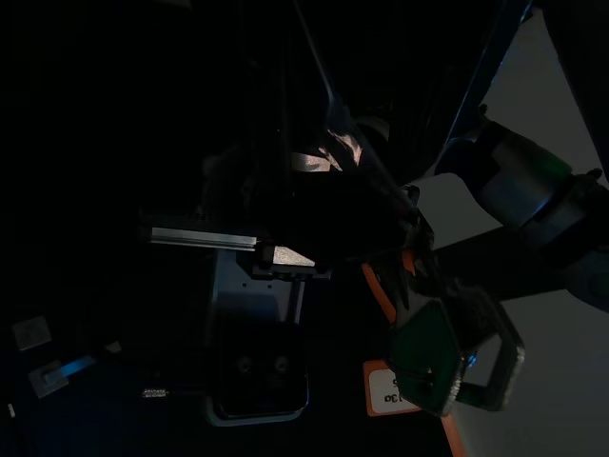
Could you work out the distance between point (x=579, y=271) and point (x=544, y=161), in metres? Return JSON. -> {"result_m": 0.096}
How far off is point (x=544, y=161) from whoever took this picture, in metres? Return JSON. -> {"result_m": 0.308}
Judging from the image, how far is point (x=506, y=209) from point (x=520, y=198), in metres? Return JSON. -> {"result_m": 0.016}
